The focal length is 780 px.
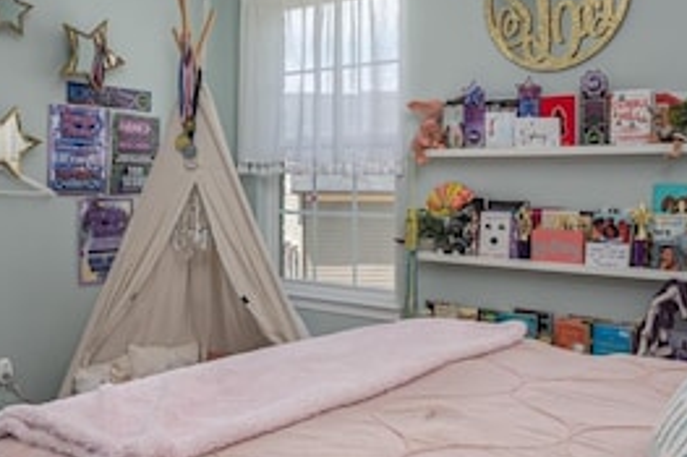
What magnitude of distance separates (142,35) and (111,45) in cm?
20

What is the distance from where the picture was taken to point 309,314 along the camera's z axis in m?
4.11

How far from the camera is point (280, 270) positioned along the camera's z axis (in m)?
4.32

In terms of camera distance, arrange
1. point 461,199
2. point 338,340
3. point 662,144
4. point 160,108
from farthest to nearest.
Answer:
point 160,108, point 461,199, point 662,144, point 338,340

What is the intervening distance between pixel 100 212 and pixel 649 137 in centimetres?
247

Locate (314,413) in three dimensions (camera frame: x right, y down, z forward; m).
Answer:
(-0.06, 0.39, 1.71)

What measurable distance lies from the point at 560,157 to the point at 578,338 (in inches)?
28.3

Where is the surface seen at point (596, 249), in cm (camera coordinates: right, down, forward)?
(96, 7, 301)

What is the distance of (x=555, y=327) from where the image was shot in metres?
3.17

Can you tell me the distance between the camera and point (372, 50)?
375 centimetres

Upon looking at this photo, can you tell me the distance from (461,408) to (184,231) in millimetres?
1798

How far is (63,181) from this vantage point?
3587 mm

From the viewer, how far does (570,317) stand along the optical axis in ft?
10.4

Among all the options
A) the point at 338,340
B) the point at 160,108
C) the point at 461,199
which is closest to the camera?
the point at 338,340

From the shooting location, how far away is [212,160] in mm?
3260

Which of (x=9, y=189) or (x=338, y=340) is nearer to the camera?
(x=338, y=340)

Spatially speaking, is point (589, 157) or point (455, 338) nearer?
point (455, 338)

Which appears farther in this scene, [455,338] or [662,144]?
[662,144]

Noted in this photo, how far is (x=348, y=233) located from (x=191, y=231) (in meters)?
0.99

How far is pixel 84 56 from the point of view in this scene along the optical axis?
12.0ft

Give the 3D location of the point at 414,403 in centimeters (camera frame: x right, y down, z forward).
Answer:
(16, 40, 184)

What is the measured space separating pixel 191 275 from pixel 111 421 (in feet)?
6.07

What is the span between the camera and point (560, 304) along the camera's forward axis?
3.23 m
